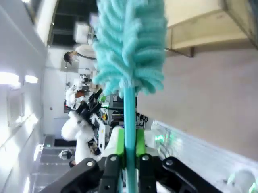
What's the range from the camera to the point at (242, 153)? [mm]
442
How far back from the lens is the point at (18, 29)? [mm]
2047
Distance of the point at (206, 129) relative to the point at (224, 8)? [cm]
56.5
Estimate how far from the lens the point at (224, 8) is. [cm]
22.5
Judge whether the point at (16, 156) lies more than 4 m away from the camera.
No
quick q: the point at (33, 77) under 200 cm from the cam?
No
